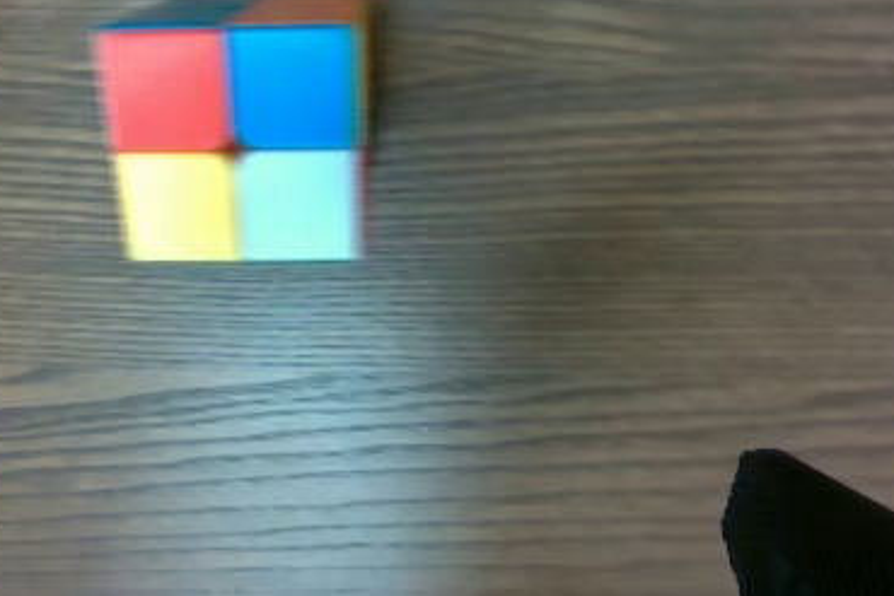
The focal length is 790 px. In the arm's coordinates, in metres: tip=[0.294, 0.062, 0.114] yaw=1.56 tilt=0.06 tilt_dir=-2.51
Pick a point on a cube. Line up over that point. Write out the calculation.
Cube: pixel (298, 187)
Going straight down, the gripper lands at: (357, 246)
Gap right in the picture ≈ -0.012 m
Gap up in the picture ≈ 0.013 m
Picture right, in the arm's axes = (cos(yaw), sin(yaw)) = (cos(1.56), sin(1.56)) = (0.011, 1.000)
Picture up, in the arm's axes = (-sin(yaw), cos(yaw)) = (-1.000, 0.011)
Move = gap right × picture right + gap up × picture up = -0.012 × (0.011, 1.000) + 0.013 × (-1.000, 0.011) = (-0.013, -0.012) m
Target = tip + move = (0.294, 0.062) + (-0.013, -0.012) = (0.281, 0.050) m
Distance to move = √((-0.013)² + (-0.012)²) = 0.018 m
Lined up already (within 0.02 m)? 0.018 < 0.02, so yes
